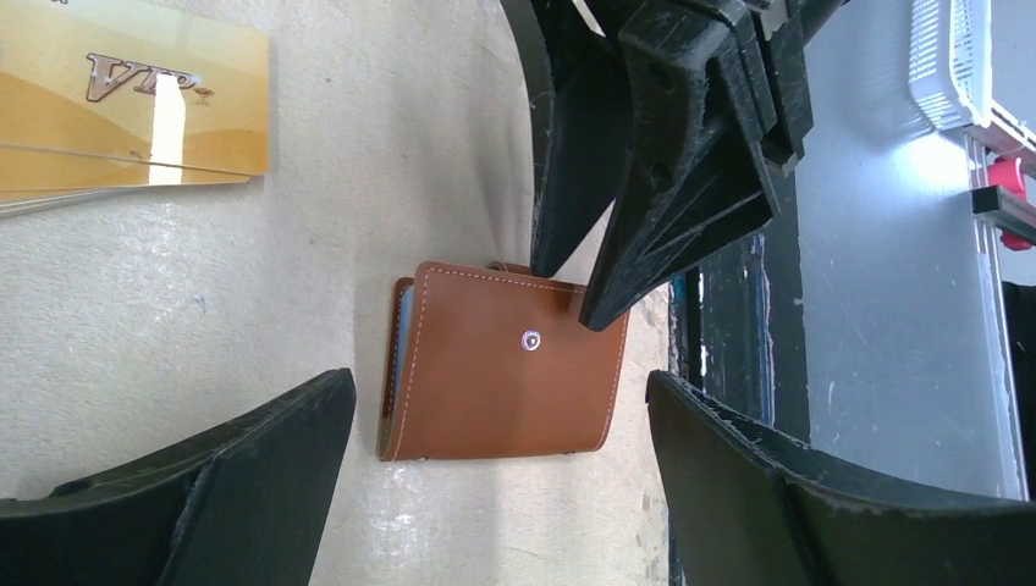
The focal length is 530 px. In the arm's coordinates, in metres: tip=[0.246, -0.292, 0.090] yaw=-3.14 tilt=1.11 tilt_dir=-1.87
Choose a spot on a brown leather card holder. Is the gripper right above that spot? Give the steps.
Brown leather card holder: at (501, 375)
Going straight down, the gripper lands at: (422, 385)
Gap right in the image ≈ 0.031 m
Gap up in the image ≈ 0.004 m
Image right, in the arm's axes = (cos(yaw), sin(yaw)) = (cos(-3.14), sin(-3.14)) = (-1.000, -0.002)
Image up, in the arm's axes = (-sin(yaw), cos(yaw)) = (0.002, -1.000)
Move = gap right × image right + gap up × image up = 0.031 × (-1.000, -0.002) + 0.004 × (0.002, -1.000) = (-0.031, -0.004) m
New position = tip + move = (0.246, -0.292) + (-0.031, -0.004) = (0.215, -0.296) m
Distance to move = √((-0.031)² + (-0.004)²) = 0.031 m
Lined up (within 0.02 m)? 0.031 ≥ 0.02, so no
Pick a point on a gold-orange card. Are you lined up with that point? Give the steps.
Gold-orange card: at (134, 79)
Going straight down, the gripper lands at: (422, 385)
Gap right in the image ≈ -0.101 m
Gap up in the image ≈ 0.094 m
Image right, in the arm's axes = (cos(yaw), sin(yaw)) = (cos(-3.14), sin(-3.14)) = (-1.000, -0.002)
Image up, in the arm's axes = (-sin(yaw), cos(yaw)) = (0.002, -1.000)
Move = gap right × image right + gap up × image up = -0.101 × (-1.000, -0.002) + 0.094 × (0.002, -1.000) = (0.101, -0.094) m
New position = tip + move = (0.246, -0.292) + (0.101, -0.094) = (0.347, -0.386) m
Distance to move = √(0.101² + (-0.094)²) = 0.138 m
Lined up (within 0.02 m)? 0.138 ≥ 0.02, so no
